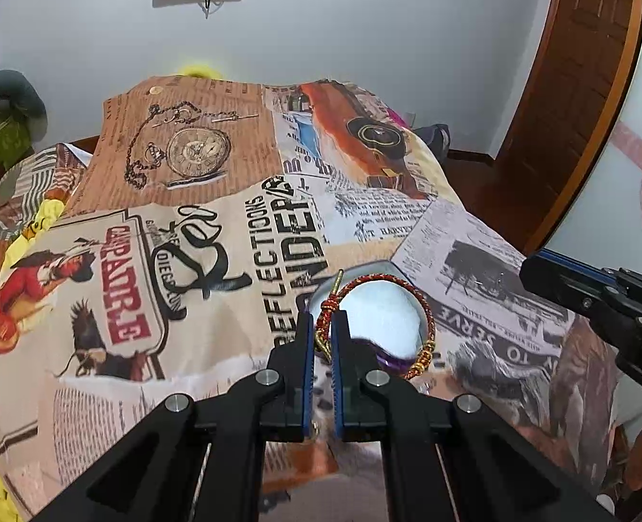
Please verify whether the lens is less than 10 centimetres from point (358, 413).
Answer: yes
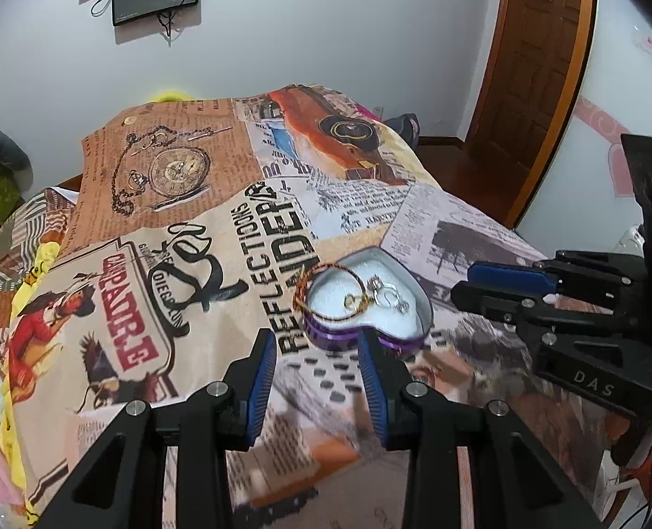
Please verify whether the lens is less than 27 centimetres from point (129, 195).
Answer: no
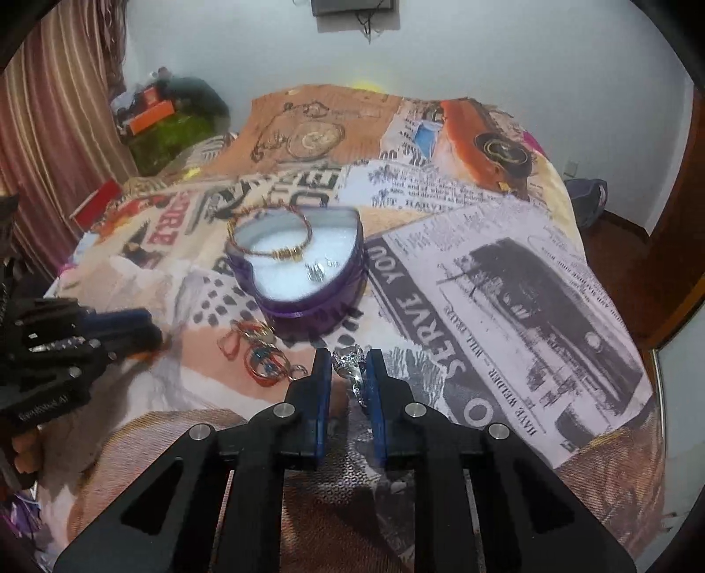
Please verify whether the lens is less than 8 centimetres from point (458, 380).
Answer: no
